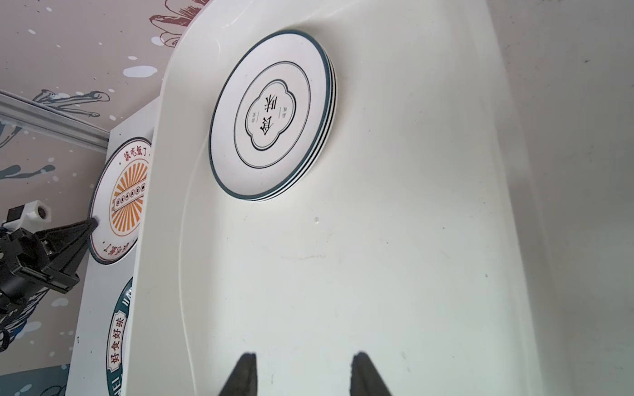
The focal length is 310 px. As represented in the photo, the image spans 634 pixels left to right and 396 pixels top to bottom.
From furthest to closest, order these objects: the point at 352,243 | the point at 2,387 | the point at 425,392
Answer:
the point at 2,387
the point at 352,243
the point at 425,392

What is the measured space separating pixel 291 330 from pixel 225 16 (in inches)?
12.66

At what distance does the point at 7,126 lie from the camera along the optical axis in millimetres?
578

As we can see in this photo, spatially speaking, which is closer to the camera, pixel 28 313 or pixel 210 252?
pixel 210 252

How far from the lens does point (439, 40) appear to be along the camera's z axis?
261 millimetres

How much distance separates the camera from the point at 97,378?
0.48 m

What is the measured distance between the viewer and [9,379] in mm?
531

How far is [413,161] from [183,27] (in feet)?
1.31

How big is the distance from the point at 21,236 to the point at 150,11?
13.70 inches

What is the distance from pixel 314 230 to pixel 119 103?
0.55m

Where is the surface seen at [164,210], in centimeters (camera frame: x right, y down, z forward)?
(-16.8, 1.3, 32.8)

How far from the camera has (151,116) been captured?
0.56m

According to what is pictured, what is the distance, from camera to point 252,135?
34.7 cm

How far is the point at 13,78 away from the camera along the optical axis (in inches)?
20.73

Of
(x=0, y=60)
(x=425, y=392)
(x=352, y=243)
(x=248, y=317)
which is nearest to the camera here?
(x=425, y=392)

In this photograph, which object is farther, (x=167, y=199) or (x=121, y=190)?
(x=121, y=190)

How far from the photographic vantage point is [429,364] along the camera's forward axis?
0.22 m

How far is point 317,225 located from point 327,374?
0.386ft

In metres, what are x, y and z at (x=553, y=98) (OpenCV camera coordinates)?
(0.157, -0.063, 0.211)

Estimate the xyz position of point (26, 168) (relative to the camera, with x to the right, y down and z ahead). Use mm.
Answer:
(-593, -57, 594)

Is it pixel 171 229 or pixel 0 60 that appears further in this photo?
pixel 0 60

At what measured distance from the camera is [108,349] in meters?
0.45

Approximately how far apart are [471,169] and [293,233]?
0.540 feet
